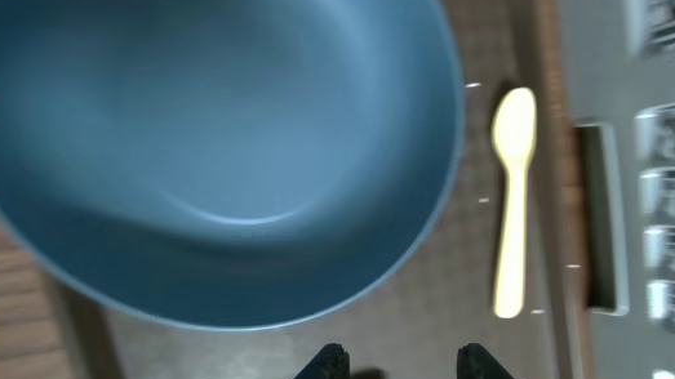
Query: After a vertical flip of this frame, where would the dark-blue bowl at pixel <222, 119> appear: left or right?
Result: left
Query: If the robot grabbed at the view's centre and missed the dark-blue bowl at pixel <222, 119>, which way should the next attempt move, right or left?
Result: left
